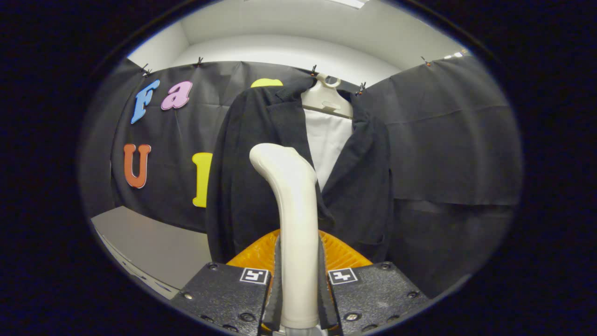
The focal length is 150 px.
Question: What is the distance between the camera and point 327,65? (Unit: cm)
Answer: Looks like 81.9 centimetres.

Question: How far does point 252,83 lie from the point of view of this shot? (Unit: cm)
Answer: It's roughly 65.7 centimetres from the lens.

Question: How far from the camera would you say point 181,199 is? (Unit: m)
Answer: It's roughly 0.579 metres from the lens.

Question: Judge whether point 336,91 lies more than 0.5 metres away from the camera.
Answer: No.

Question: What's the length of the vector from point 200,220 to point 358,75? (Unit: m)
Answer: Around 1.584 metres, point to point.

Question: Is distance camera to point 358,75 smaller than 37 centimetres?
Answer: No.

